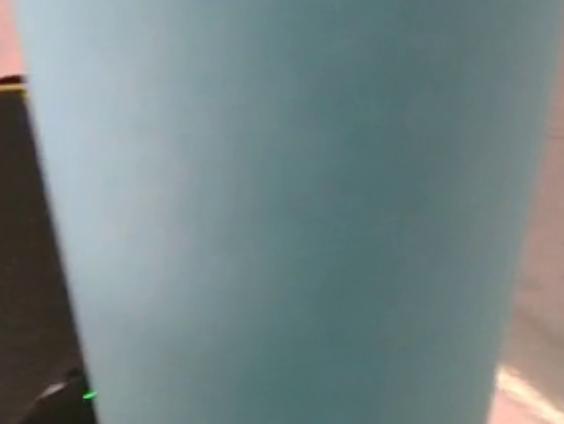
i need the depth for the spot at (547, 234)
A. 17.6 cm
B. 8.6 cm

A

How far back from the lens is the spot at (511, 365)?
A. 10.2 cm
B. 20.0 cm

B

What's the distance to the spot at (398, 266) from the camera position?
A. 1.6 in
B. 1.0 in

A

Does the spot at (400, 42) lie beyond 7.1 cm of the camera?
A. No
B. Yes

A

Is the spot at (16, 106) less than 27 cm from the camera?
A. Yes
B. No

A

